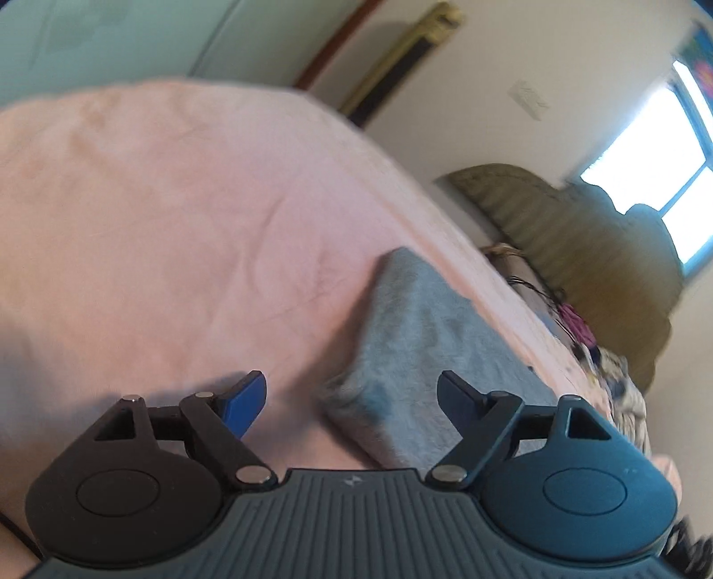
**Question:** Between the spot at 324,299 and the spot at 295,179, how much farther out is the latter, in mm? Return JSON.
**Answer:** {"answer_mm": 82}

**Question:** Please verify whether the lens is less than 800 millimeters from the spot at 485,86. Return JSON.
**Answer:** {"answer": false}

**Question:** How far is the spot at 318,313 from me, looking through this camera, in mm? Return JSON.
**Answer:** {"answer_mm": 213}

**Question:** Which sits further from the lens, the spot at 307,87 or the spot at 528,103? Return JSON.
**Answer:** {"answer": "spot at 307,87"}

